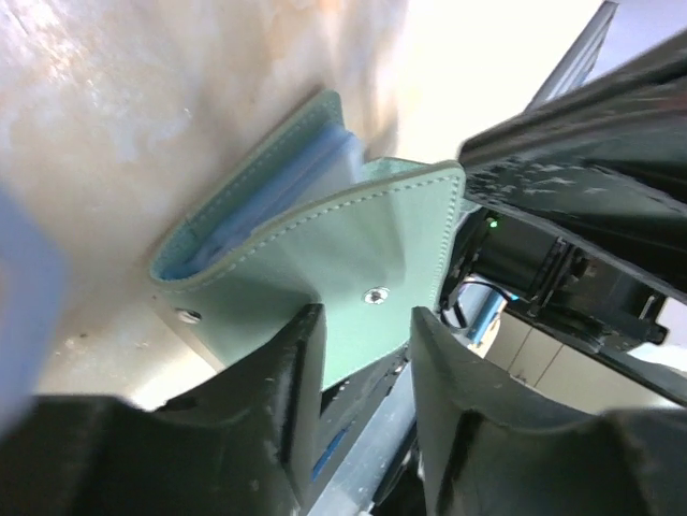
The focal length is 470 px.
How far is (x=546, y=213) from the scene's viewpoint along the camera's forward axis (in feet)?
0.406

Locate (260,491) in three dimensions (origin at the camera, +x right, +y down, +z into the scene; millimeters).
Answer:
(-11, 32, 64)

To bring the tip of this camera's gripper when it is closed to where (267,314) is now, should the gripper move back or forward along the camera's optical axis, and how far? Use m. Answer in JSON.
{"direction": "back", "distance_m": 0.020}

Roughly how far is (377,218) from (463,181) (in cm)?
2.4

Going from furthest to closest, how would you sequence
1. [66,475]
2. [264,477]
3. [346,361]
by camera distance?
[346,361] → [264,477] → [66,475]

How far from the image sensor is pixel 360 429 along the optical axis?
0.384 m

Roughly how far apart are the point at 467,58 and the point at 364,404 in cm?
25.5

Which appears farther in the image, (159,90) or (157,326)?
(157,326)

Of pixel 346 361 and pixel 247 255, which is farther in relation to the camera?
pixel 346 361

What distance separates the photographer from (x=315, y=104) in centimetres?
13.4

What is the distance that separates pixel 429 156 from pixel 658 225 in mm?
136

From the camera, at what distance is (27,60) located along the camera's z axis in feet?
0.236

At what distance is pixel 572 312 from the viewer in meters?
0.326

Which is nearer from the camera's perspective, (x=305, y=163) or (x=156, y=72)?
(x=156, y=72)

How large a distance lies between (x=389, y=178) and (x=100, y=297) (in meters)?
0.070

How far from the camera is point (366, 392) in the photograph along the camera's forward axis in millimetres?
347

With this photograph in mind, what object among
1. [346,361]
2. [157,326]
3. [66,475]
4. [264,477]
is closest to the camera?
[66,475]

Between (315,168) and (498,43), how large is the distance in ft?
0.546

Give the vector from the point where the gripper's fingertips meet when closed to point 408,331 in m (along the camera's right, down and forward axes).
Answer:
(0.017, 0.007, 0.018)

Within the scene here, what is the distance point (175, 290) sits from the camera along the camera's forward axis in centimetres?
10.9

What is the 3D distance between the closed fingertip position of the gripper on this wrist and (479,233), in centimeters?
25.3

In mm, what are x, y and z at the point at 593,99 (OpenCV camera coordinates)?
(57, -36, 104)

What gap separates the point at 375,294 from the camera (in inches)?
5.52

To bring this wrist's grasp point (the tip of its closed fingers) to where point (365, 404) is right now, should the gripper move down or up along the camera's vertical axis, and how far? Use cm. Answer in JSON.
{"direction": "down", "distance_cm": 9.4}

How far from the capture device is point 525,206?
125mm

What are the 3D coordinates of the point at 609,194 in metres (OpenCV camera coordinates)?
(0.066, -0.016, 0.112)

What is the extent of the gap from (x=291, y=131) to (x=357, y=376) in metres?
0.219
